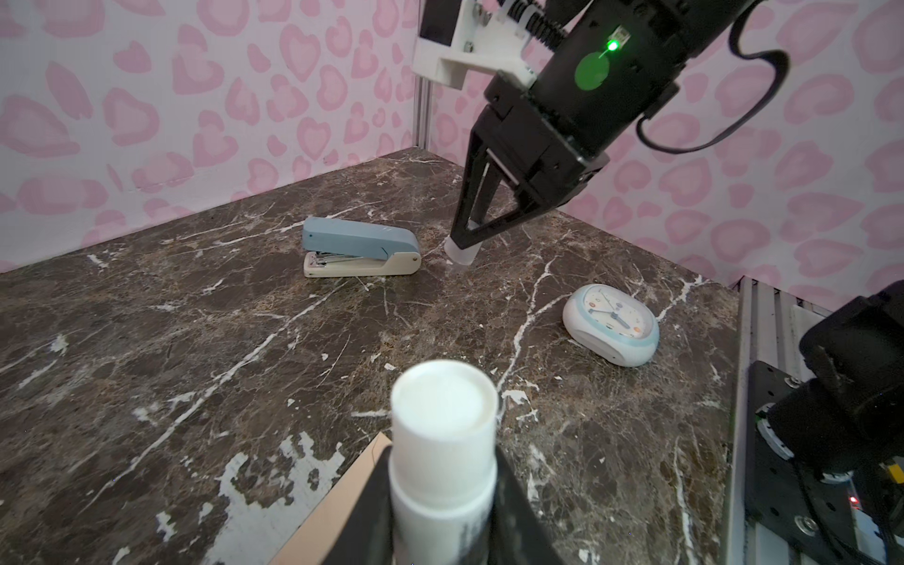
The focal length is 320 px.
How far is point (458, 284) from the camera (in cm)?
43.3
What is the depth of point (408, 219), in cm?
54.2
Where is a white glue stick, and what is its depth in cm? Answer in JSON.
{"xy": [444, 393], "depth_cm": 6.7}
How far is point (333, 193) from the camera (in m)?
0.578
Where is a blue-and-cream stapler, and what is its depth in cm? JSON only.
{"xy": [350, 248], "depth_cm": 39.4}
